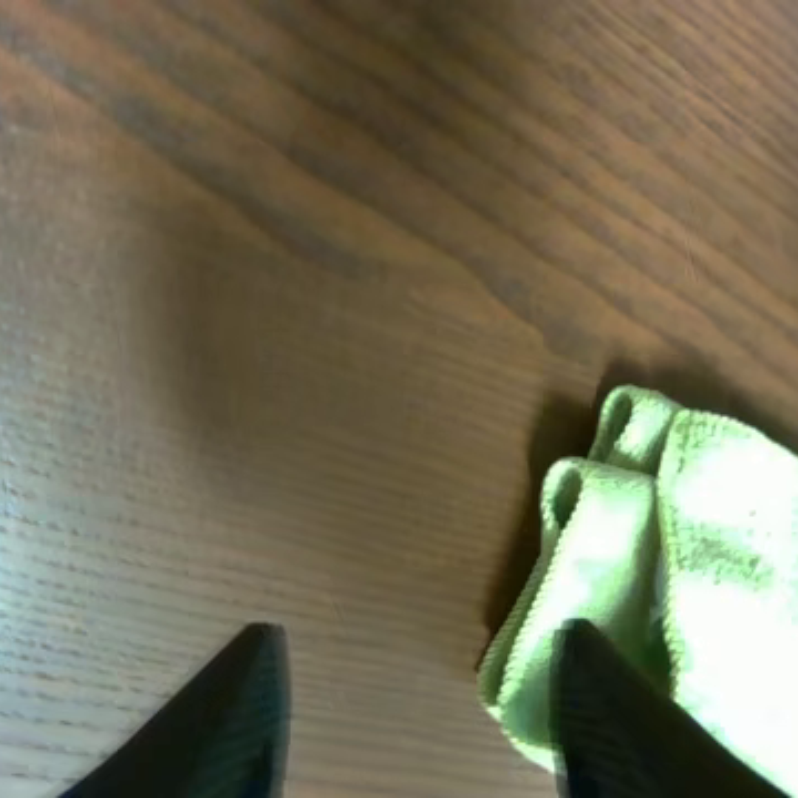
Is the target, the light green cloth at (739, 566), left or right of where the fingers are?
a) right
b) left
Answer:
a) right
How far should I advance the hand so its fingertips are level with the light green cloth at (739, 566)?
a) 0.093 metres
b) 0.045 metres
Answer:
a) 0.093 metres
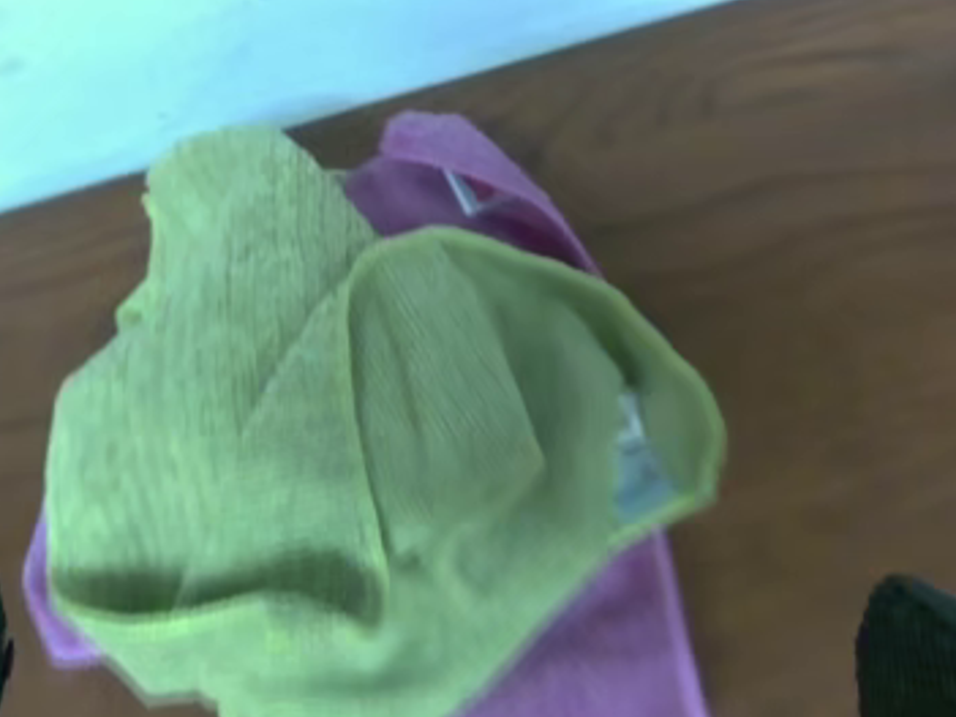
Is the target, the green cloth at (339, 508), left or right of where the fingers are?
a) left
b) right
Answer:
a) left
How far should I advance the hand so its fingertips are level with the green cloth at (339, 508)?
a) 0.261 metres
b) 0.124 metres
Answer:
b) 0.124 metres
